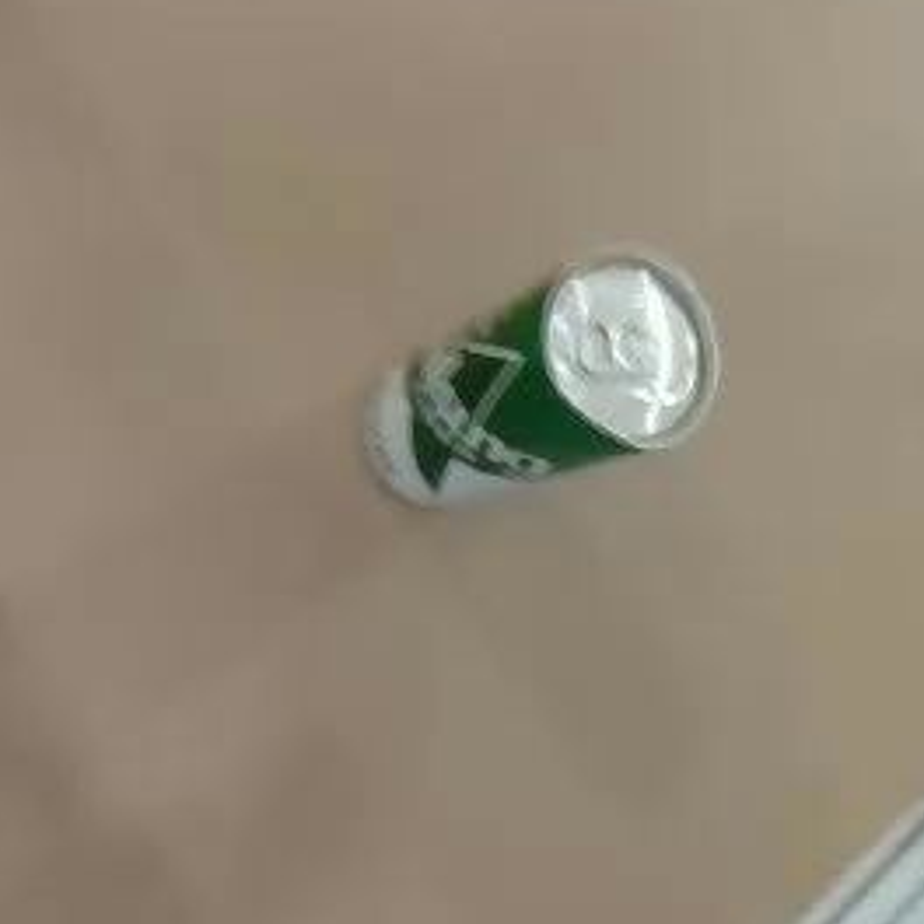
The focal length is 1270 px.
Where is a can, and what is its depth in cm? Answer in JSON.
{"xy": [589, 372], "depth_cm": 31.1}
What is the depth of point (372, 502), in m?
0.42
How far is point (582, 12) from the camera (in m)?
0.48
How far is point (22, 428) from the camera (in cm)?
35.9
